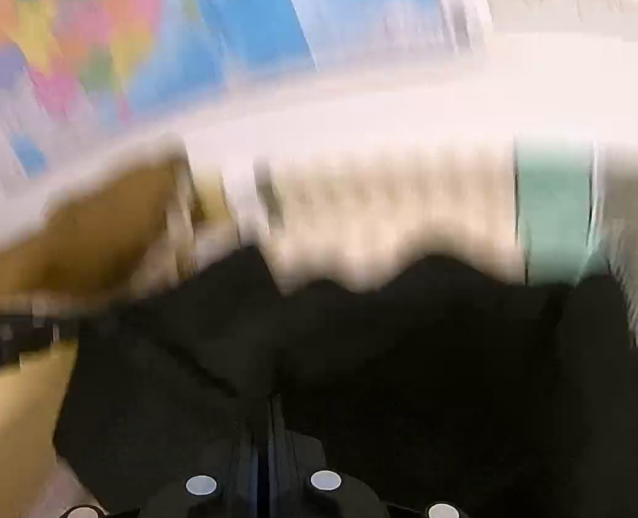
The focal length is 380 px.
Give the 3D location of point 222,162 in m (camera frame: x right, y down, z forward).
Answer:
(-0.111, -0.116, 0.433)

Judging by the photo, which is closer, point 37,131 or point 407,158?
point 407,158

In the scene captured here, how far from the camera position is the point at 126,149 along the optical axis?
45.8 cm

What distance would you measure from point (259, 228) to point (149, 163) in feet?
0.493

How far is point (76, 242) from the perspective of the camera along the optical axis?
0.320 m

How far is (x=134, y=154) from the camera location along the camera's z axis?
1.505 ft

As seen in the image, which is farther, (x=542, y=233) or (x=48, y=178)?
(x=48, y=178)

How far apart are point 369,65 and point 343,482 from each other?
324mm

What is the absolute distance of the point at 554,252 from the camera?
1.020 ft

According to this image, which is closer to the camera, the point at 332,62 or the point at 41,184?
the point at 332,62

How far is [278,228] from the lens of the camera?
43.8cm

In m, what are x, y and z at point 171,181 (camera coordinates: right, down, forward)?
(-0.149, -0.084, 0.370)

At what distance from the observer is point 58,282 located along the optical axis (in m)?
0.296

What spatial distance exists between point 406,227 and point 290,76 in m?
0.183

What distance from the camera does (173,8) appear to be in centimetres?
30.7

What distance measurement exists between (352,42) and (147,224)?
9.74 inches

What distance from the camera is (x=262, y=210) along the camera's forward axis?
43.6cm

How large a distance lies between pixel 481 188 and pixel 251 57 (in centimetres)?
24.6

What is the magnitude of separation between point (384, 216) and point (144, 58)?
314 millimetres

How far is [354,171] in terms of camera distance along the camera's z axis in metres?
0.375

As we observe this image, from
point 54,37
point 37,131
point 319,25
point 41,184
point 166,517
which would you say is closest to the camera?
point 166,517

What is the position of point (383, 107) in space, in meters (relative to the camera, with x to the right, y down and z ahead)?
(0.063, -0.140, 0.330)

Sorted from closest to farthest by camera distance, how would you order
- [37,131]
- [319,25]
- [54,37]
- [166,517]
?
[166,517] < [319,25] < [54,37] < [37,131]
